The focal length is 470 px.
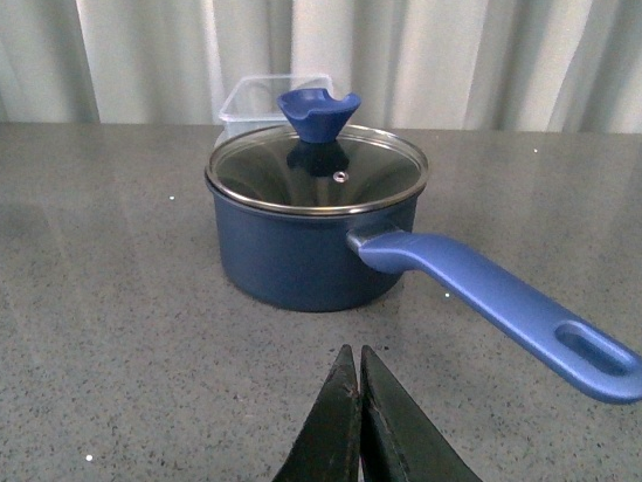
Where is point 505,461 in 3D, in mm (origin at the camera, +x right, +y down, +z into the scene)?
(98, 118, 246)

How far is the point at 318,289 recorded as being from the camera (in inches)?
13.01

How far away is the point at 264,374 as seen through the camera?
29.4 cm

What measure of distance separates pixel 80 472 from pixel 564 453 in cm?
25.8

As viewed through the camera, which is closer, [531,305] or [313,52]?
[531,305]

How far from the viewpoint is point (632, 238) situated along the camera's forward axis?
0.459 m

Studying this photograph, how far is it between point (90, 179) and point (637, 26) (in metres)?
0.779

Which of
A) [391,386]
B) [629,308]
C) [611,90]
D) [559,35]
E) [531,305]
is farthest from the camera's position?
[611,90]

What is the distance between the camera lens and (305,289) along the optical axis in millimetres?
331

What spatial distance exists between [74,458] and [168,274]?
0.170 metres

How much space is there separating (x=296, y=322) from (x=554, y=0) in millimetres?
606

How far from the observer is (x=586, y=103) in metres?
0.748

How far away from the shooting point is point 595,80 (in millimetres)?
729

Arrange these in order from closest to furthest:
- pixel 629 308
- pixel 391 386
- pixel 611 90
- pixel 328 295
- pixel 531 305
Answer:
pixel 391 386 → pixel 531 305 → pixel 328 295 → pixel 629 308 → pixel 611 90

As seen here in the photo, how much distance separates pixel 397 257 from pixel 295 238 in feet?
0.245

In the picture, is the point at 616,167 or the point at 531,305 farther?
the point at 616,167

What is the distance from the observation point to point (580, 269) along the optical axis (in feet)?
1.343

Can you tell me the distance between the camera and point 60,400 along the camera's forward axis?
0.888 feet

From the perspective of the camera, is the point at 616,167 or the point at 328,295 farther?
the point at 616,167

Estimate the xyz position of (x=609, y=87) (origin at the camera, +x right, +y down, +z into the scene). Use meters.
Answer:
(0.447, -0.238, 0.736)

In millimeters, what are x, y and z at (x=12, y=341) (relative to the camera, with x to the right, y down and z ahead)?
(-215, 70, 312)

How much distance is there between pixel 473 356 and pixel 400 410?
0.256 m

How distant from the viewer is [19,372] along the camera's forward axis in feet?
0.947
